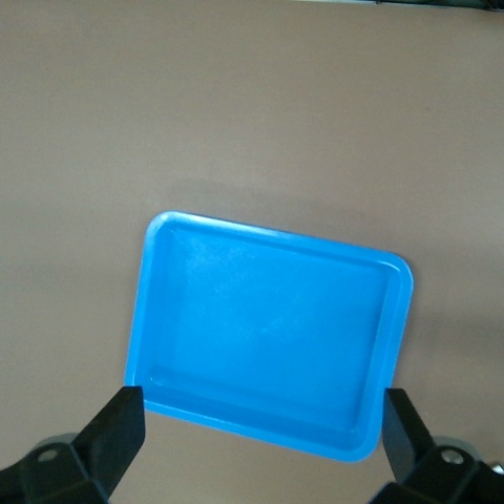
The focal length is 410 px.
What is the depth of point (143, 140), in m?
0.531
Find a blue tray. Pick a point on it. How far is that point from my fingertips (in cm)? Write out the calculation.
Where the fingertips would meet: pixel (263, 410), depth ≈ 16.4 cm
Blue tray: pixel (268, 330), depth ≈ 52.9 cm
Forward = object depth - fingertip depth = 52.9 - 16.4 = 36.5 cm
Right of the fingertips ≈ -1.7 cm
Down from the fingertips ≈ 3.3 cm
Distance = √(forward² + right² + down²) = √(36.5² + (-1.7)² + 3.3²) = 36.7 cm
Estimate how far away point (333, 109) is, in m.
0.499
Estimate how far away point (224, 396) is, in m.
0.544
